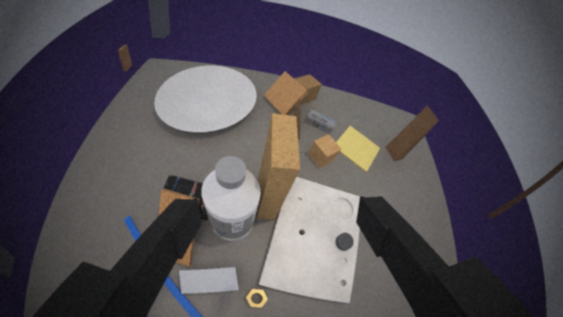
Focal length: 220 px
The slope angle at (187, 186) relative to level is 0 deg.
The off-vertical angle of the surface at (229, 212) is 34 deg.
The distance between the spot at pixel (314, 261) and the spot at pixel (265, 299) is 0.09 metres.
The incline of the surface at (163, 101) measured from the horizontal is 23 deg.
